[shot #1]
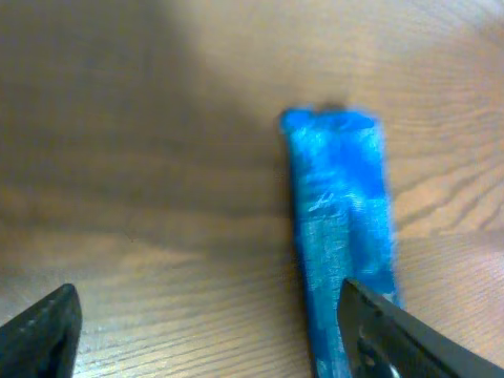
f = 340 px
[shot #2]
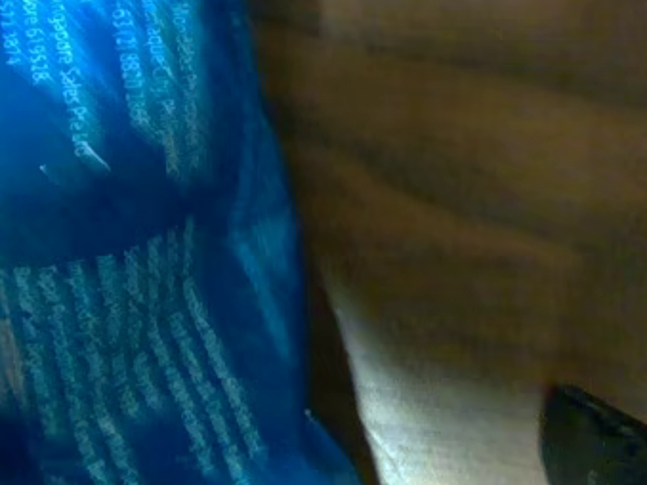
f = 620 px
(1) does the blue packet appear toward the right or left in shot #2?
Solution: left
